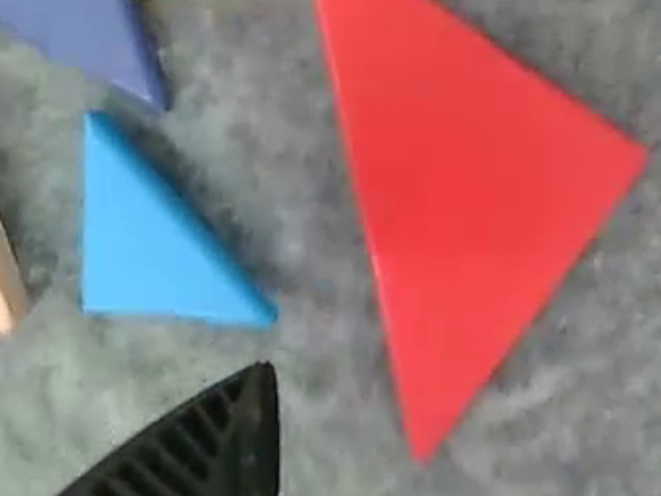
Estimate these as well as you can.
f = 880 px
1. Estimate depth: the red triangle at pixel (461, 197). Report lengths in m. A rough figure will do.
0.16 m
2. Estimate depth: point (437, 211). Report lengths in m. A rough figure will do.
0.16 m
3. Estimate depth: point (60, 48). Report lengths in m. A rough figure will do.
0.16 m
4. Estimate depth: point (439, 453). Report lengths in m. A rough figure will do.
0.18 m
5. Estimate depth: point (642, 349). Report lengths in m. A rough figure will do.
0.17 m
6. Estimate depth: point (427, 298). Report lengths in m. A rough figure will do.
0.16 m
